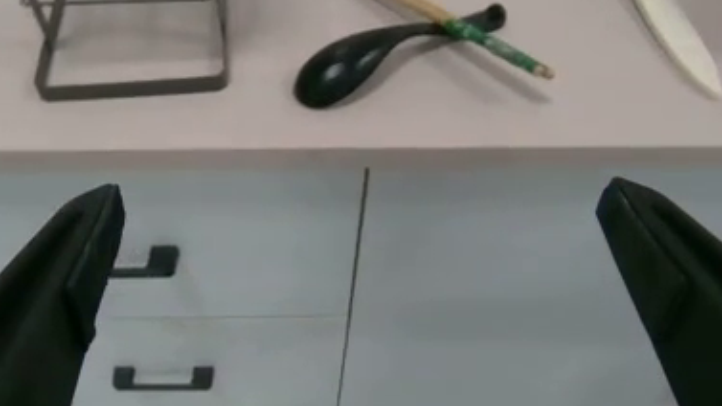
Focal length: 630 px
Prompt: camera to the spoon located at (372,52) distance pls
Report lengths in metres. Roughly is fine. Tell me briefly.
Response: The camera is separated from the spoon located at (372,52) by 0.37 metres.

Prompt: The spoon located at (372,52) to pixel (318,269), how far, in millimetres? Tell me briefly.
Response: The straight-line distance between the spoon located at (372,52) and pixel (318,269) is 177 millimetres.

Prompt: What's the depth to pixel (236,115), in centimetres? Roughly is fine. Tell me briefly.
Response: The z-distance from the camera to pixel (236,115) is 36 centimetres.

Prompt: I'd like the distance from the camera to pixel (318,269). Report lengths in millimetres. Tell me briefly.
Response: Relative to the camera, pixel (318,269) sits at a depth of 471 millimetres.

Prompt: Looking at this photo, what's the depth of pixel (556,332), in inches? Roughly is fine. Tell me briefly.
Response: Pixel (556,332) sits 23 inches from the camera.

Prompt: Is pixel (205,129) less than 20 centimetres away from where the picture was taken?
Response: no

